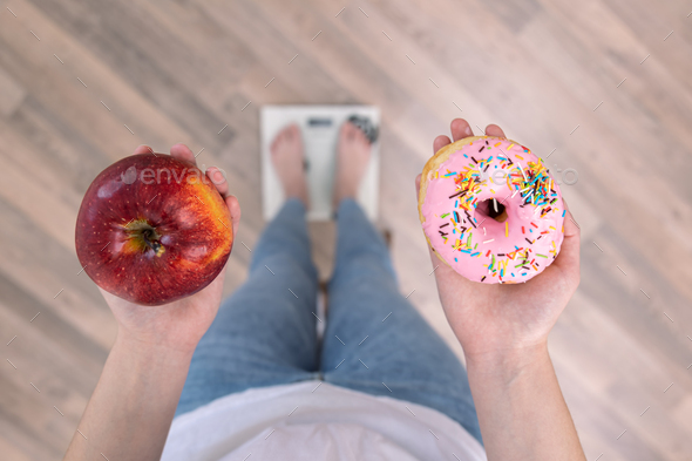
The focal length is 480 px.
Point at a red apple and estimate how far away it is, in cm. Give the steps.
Pixel: (153, 230)
Endpoints: (76, 225), (232, 234)
Size in pixels = √((232 − 76)² + (234 − 225)²) = 156 px
Actual size ≈ 8.3 cm
Distance from the camera = focal length × actual size / size in pixels = 480 × 8.3 / 156 = 25.5 cm
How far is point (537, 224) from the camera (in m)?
0.273
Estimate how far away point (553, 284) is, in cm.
27.0
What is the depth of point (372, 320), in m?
0.348
